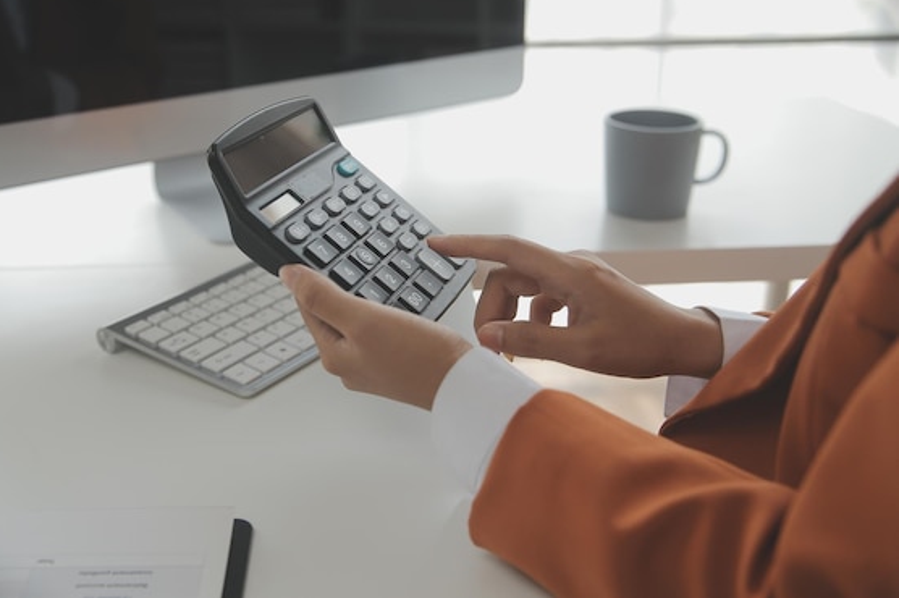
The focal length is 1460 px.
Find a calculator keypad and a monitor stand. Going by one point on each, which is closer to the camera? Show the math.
Calculator keypad: pixel (374, 244), depth ~ 95.9 cm
Monitor stand: pixel (193, 194), depth ~ 129.5 cm
Compare the depths: 95.9 < 129.5
Closer to the camera: calculator keypad
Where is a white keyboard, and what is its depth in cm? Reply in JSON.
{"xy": [222, 332], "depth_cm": 102.1}
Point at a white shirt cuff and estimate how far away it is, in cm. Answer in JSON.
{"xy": [477, 411], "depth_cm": 83.1}
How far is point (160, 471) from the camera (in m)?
0.89
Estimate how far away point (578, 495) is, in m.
0.78
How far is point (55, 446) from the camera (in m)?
0.91
